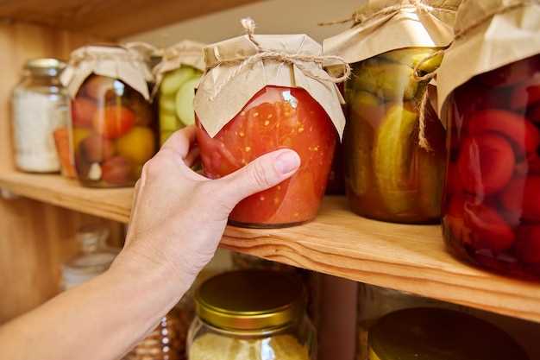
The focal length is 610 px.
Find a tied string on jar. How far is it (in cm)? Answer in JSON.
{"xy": [280, 58], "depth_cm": 43.1}
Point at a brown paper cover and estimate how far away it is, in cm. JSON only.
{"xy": [260, 76], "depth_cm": 42.9}
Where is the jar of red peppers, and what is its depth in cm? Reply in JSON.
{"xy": [268, 121], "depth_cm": 43.6}
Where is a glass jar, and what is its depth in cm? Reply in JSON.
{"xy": [393, 139], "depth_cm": 44.6}
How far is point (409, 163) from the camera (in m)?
0.446
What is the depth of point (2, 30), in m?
0.797
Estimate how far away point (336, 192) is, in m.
0.580
